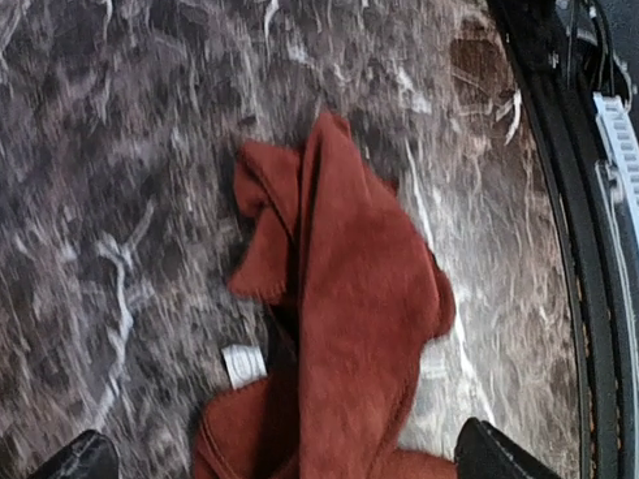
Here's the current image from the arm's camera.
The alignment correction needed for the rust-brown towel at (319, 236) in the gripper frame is 2.1 cm right and 2.8 cm down.
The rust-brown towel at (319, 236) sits 17.6 cm from the gripper's fingertips.
